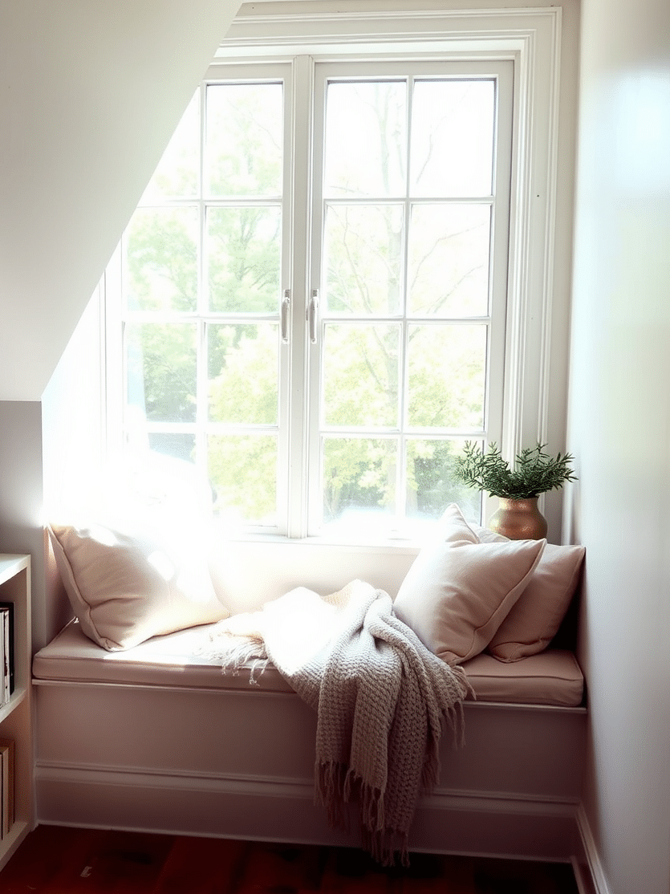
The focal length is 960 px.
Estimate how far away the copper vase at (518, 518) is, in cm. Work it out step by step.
Edges: (488, 523), (547, 523)
True size ~ 16.8 cm
Size in pixels = 547 - 488 = 59 px
Distance = focal length * true size / size in pixels = 960 * 16.8 / 59 = 273.4 cm
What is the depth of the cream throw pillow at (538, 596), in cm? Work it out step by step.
Edges: (575, 545), (508, 662)
True size ~ 35.9 cm
Size in pixels = sqrt((575 - 508)**2 + (662 - 545)**2) = 135 px
Distance = focal length * true size / size in pixels = 960 * 35.9 / 135 = 255.3 cm
